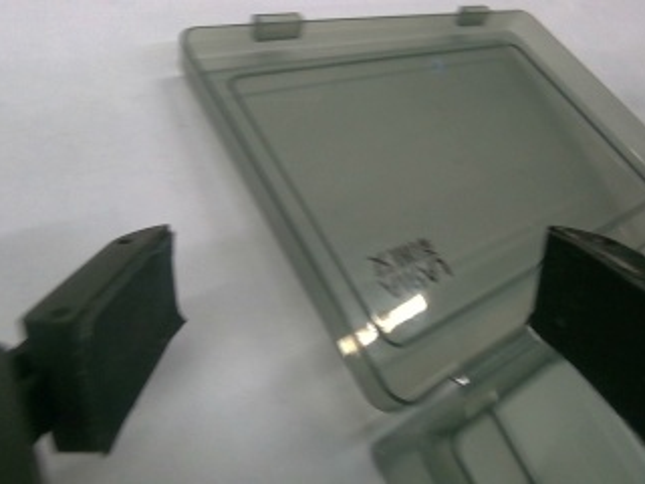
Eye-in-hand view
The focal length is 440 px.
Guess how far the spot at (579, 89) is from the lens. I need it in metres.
Estimated at 0.267 metres.
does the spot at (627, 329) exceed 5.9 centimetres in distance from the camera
yes
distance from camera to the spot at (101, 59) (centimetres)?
It's 14.5 centimetres away.
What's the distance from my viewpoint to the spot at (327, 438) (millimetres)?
Estimated at 123 millimetres.
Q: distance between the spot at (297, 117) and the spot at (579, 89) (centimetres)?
Looks like 19.7 centimetres.
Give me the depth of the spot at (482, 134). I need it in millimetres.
Maybe 208 millimetres.
